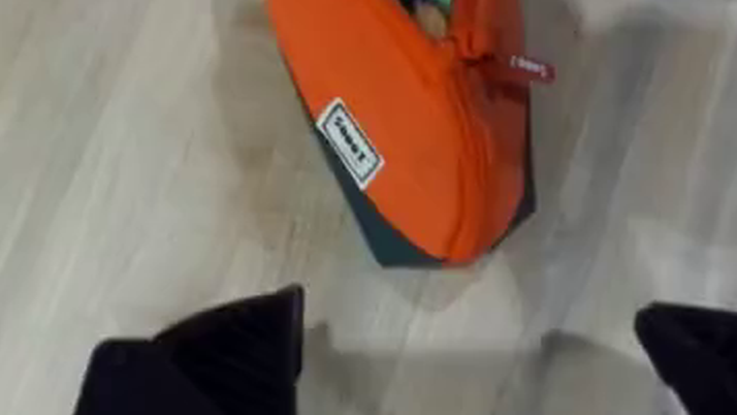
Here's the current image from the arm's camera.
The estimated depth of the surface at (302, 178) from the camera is 37 centimeters.
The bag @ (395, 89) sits 30 centimeters from the camera.
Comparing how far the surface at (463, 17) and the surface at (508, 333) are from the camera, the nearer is the surface at (463, 17).
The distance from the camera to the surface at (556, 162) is 37 centimeters.
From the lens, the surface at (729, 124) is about 37 centimeters away.
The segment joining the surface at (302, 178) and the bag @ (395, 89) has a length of 9 centimeters.
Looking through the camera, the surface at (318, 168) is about 37 centimeters away.
